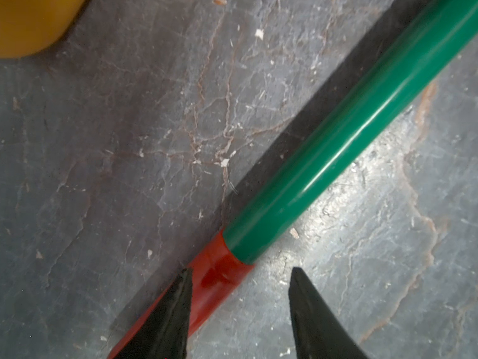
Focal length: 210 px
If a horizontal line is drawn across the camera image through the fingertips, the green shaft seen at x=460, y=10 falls above it.
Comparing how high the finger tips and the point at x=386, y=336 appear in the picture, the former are higher.
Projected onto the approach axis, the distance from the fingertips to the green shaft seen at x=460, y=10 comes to 0.041 m.
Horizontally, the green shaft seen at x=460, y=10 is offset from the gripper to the right.
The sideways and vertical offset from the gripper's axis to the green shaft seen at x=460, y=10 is 0.090 m to the right and 0.102 m up.
